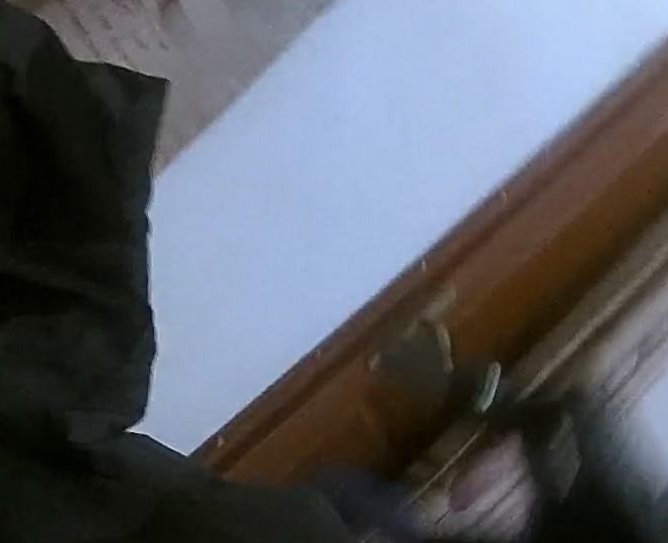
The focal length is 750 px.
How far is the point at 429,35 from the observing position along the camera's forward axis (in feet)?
2.779

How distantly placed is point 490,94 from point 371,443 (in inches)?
26.92

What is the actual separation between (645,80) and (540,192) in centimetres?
30.5

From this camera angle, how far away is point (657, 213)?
158.1cm

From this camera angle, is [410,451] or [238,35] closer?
[238,35]

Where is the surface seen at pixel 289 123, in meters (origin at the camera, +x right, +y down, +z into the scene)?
(-0.044, -0.159, 0.796)

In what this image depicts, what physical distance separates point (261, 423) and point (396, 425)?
14.23 inches

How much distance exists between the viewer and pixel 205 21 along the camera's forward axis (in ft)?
2.022

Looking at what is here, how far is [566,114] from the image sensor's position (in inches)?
44.95

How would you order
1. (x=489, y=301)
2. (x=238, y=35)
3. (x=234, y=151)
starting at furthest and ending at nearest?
(x=489, y=301) → (x=234, y=151) → (x=238, y=35)

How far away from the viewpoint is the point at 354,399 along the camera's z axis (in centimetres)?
121.5

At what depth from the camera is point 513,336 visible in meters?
1.455

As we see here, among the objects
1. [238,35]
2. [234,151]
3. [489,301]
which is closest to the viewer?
[238,35]

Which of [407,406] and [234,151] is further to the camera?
[407,406]

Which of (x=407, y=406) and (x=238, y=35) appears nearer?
(x=238, y=35)

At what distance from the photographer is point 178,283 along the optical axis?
2.707 ft

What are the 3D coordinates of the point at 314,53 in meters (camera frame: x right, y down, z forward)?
(-0.015, -0.226, 0.759)

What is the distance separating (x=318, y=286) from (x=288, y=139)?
25.5cm

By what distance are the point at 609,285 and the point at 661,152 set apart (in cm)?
30.0

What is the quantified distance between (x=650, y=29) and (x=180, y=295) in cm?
90.4

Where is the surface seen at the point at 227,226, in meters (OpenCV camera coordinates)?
(-0.116, -0.051, 0.824)

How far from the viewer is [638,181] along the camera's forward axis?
1.428 metres

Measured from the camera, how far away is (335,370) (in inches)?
44.25
